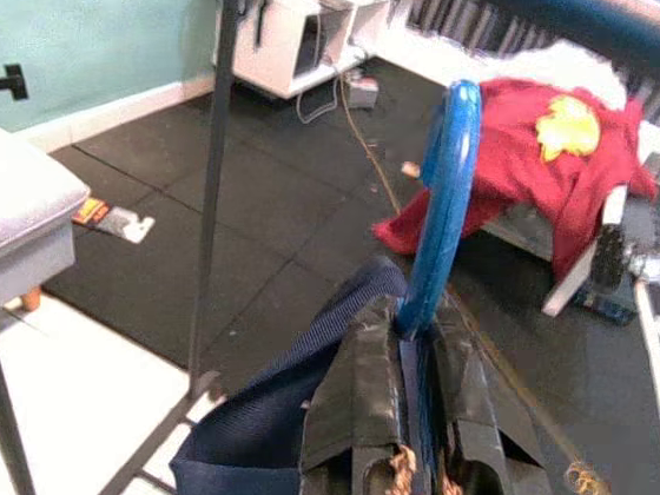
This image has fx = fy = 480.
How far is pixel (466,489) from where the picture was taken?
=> 0.064m.
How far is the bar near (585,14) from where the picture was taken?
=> 0.125m.
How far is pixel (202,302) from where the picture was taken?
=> 0.706m.
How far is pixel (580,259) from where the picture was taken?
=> 1.202m.
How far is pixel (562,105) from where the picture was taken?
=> 1.316m.
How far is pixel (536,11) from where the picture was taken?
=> 0.131m.
